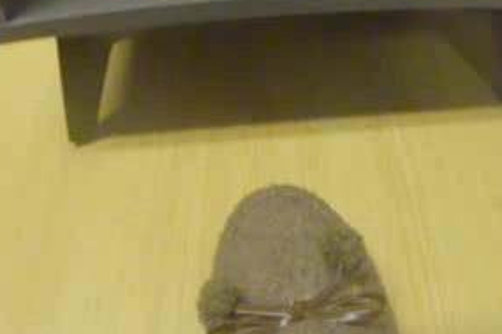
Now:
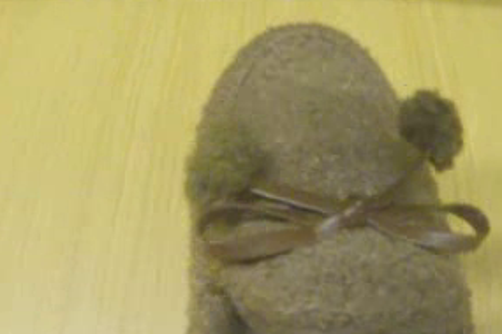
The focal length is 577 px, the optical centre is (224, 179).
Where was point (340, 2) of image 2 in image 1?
[330, 137]
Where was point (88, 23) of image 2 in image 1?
[140, 170]
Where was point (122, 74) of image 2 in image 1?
[172, 210]
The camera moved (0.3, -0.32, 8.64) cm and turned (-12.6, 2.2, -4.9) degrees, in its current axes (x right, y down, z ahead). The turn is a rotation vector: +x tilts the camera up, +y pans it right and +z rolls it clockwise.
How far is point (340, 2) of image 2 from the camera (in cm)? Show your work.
In image 1: (330, 137)
Lens distortion: too large to triangulate
Depth ≈ 27.8 cm
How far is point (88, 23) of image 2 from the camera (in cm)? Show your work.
In image 1: (140, 170)
Lens distortion: too large to triangulate
Depth ≈ 27.5 cm
